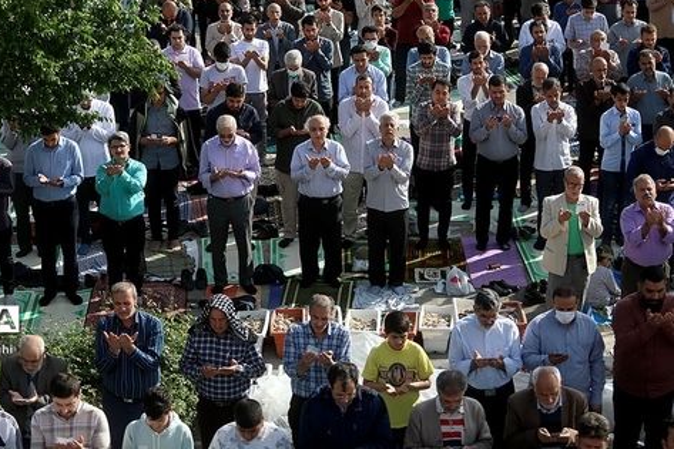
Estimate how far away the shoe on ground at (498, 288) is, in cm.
1706.2
